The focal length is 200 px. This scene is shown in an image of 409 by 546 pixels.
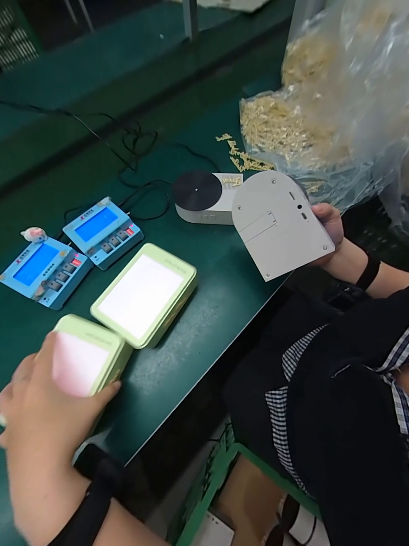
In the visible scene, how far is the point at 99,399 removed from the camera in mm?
245

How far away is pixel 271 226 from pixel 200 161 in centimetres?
32.6

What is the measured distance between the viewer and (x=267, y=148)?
1.622ft

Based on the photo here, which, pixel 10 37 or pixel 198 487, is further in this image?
pixel 10 37

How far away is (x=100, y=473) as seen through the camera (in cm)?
22.3

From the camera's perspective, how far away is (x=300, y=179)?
427 millimetres

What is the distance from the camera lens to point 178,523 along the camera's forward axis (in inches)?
25.49

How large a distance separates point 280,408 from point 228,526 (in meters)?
0.581

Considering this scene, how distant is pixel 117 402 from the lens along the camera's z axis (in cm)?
29.9

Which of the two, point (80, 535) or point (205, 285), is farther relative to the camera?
point (205, 285)

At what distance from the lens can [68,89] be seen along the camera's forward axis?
896 mm

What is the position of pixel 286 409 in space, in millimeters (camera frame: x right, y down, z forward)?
(146, 242, 360)

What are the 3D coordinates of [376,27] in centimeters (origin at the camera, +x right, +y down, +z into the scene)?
(40.2, -57.4, 47.6)

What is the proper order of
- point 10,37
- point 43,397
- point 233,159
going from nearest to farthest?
point 43,397, point 233,159, point 10,37

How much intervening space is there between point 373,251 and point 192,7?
1208 mm

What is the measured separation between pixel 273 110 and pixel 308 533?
1.107 m

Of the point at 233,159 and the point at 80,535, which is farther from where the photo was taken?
the point at 233,159

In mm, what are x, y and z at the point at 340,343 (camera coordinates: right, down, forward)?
(254, 132, 379)

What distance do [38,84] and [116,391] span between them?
1253 millimetres

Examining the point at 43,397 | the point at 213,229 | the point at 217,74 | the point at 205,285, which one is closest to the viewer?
the point at 43,397

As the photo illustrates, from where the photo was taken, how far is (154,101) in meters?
0.644

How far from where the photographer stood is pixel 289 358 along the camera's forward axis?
1.281 feet

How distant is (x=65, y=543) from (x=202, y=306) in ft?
0.873
